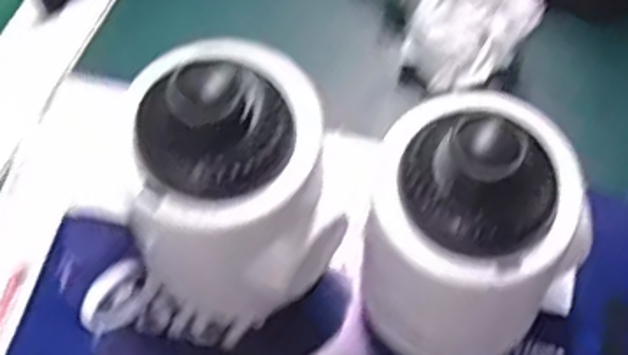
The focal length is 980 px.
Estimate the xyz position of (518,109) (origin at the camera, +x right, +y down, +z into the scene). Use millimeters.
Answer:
(73, -24, 342)

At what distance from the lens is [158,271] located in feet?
1.364

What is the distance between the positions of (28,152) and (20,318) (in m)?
0.076

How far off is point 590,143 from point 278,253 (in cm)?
19.8

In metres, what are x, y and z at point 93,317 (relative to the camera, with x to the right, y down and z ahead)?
(-0.089, 0.057, 0.417)

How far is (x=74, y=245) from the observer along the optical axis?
427mm

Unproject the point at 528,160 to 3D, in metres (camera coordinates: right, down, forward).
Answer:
(0.072, -0.005, 0.322)

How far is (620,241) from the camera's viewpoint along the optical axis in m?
0.414

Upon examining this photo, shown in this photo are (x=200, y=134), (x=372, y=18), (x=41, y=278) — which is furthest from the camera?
(x=372, y=18)

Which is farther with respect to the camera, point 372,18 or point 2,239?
point 372,18

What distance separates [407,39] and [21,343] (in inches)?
8.29

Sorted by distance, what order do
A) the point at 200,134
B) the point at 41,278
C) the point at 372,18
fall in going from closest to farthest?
the point at 200,134, the point at 41,278, the point at 372,18

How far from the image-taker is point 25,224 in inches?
17.01

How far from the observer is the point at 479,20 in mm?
455

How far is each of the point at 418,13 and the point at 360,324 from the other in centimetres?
14.4

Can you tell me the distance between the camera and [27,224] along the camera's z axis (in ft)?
1.417

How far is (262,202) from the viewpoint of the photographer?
1.090 ft

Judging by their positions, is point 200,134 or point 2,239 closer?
point 200,134

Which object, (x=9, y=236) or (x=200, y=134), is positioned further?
(x=9, y=236)

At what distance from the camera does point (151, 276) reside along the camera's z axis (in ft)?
1.375

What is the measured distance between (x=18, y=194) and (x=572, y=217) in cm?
24.0

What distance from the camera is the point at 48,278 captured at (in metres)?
0.422

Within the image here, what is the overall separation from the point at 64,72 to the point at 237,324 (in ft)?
0.480
